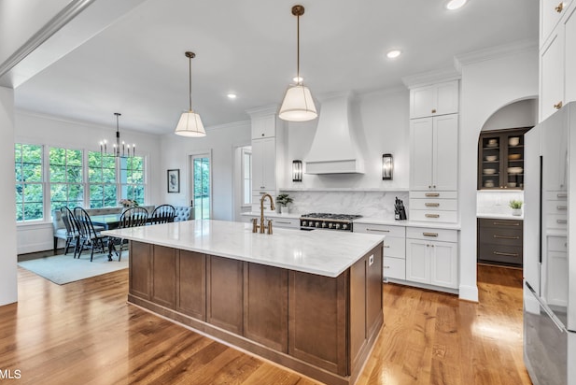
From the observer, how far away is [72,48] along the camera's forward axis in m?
2.22

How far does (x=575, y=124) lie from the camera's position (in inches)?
52.5

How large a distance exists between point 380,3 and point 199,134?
2.10 metres

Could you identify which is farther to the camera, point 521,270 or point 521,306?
point 521,270

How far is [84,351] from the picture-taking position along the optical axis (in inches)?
87.5

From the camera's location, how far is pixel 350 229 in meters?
3.96

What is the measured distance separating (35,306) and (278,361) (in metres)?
2.85

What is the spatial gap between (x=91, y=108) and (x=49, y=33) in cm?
378

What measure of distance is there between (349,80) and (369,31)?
4.05 ft

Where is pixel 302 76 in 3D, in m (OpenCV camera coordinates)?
(0.19, -1.54, 3.74)

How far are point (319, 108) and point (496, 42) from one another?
2596 mm

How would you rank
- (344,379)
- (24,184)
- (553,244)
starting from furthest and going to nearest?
1. (24,184)
2. (344,379)
3. (553,244)

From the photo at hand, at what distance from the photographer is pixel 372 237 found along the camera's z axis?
8.10ft

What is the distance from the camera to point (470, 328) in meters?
2.59

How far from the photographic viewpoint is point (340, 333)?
179 centimetres

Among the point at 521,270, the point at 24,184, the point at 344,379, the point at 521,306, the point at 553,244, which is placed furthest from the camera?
the point at 24,184

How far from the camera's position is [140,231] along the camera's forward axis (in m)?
2.91

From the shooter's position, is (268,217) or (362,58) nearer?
(362,58)

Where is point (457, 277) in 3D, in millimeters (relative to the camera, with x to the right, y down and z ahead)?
(2019, 1003, 3329)

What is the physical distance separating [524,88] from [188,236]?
377 centimetres

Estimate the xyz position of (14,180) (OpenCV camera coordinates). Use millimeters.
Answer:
(-3120, -133, 3228)

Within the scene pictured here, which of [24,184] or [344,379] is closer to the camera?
[344,379]

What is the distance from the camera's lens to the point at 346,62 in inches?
131
